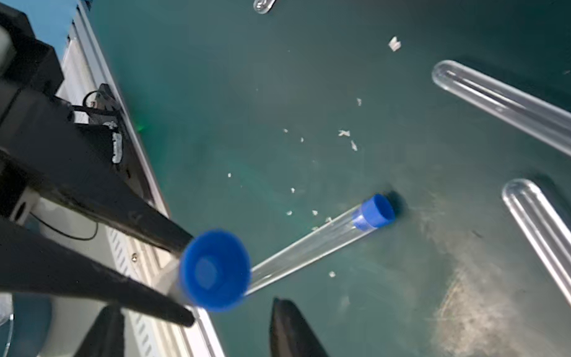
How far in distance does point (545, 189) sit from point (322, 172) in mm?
118

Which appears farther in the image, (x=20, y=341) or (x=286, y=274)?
(x=20, y=341)

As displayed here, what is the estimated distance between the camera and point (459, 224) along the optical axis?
243mm

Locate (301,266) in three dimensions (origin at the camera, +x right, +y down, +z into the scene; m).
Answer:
(0.007, 0.053, 0.311)

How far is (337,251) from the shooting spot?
0.959 feet

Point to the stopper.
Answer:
[213, 269]

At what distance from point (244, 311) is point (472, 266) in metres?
0.175

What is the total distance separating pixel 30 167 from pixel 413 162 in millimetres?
203

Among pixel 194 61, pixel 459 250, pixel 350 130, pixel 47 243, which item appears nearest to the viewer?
pixel 47 243

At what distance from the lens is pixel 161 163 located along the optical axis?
435 mm

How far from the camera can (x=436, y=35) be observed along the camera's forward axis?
244 millimetres

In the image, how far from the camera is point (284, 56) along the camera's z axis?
31.7 centimetres

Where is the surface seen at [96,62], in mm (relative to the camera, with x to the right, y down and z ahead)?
(-279, -158, 560)

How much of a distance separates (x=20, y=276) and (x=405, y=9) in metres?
0.236

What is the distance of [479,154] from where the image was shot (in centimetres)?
23.5

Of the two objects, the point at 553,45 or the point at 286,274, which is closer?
the point at 553,45

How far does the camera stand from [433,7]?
24.4cm

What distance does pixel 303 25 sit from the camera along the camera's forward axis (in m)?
0.304
